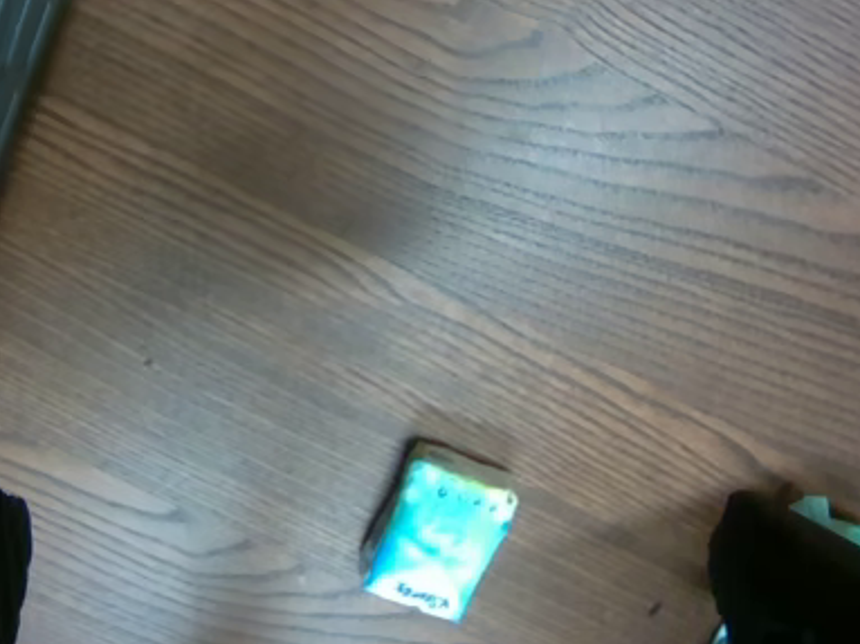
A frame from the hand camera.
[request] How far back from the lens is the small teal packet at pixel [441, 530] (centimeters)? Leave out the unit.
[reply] 33.8
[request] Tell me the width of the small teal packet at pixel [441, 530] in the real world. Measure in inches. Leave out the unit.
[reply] 2.2
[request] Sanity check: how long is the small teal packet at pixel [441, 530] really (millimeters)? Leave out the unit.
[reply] 77
